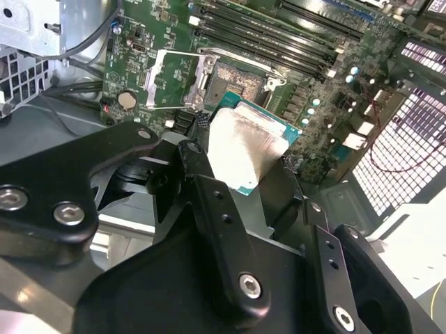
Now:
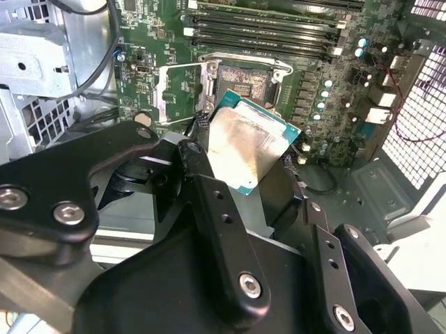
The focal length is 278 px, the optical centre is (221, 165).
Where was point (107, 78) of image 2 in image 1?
[99, 49]
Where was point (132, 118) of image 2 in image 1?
[116, 96]
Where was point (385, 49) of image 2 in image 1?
[372, 81]
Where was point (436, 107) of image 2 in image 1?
[408, 144]
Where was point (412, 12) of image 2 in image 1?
[403, 53]
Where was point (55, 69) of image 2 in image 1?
[44, 25]
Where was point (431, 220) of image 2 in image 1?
[386, 246]
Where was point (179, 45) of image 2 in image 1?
[181, 32]
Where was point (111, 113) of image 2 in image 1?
[93, 85]
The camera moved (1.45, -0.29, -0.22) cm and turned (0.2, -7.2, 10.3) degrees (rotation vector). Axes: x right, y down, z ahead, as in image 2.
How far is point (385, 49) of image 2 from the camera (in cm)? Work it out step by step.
Match in image 1: (372, 81)
Lens distortion: small
With the camera's turn undone = (372, 81) rotated by (-0.2, 7.2, -10.3) degrees = (401, 45)
Shift in x = 401 - 385 = 16 px
Pixels from centre = 401 - 221 = 180 px
Depth = (focal length · move right - pixels from centre · move ahead) / shift = (278 · 1.45 - 180 · (-0.22)) / 16 = (403.1 - (-39.6)) / 16 = 442.7 / 16 = 27.7 cm
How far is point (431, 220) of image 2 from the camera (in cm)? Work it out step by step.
Match in image 1: (386, 246)
Lens distortion: small
With the camera's turn undone = (386, 246) rotated by (-0.2, 7.2, -10.3) degrees = (451, 218)
Shift in x = 451 - 431 = 20 px
Pixels from centre = 451 - 221 = 230 px
Depth = (focal length · move right - pixels from centre · move ahead) / shift = (278 · 1.45 - 230 · (-0.22)) / 20 = (403.1 - (-50.6)) / 20 = 453.7 / 20 = 22.7 cm
